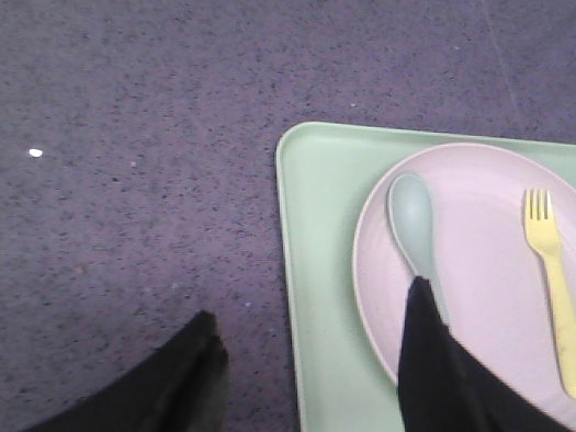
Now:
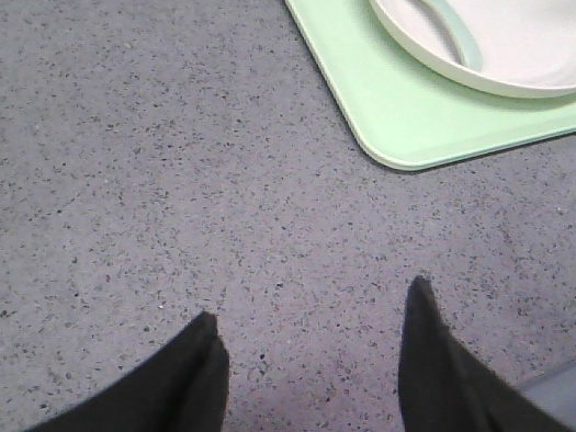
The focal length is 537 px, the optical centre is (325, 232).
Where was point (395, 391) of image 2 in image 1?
out of view
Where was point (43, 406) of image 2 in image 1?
out of view
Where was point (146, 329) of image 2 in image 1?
out of view
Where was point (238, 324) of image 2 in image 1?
out of view
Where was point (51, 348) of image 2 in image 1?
out of view
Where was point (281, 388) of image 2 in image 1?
out of view
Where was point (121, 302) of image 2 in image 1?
out of view
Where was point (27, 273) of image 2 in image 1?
out of view
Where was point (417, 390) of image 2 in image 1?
on the gripper
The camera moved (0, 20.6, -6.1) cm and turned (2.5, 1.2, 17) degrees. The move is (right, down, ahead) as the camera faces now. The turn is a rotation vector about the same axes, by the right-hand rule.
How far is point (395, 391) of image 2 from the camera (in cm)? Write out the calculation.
Match in image 1: out of view, so can't triangulate
Depth ≈ 28.0 cm
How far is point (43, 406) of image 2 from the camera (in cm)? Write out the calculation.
Match in image 1: out of view, so can't triangulate
Depth ≈ 24.8 cm
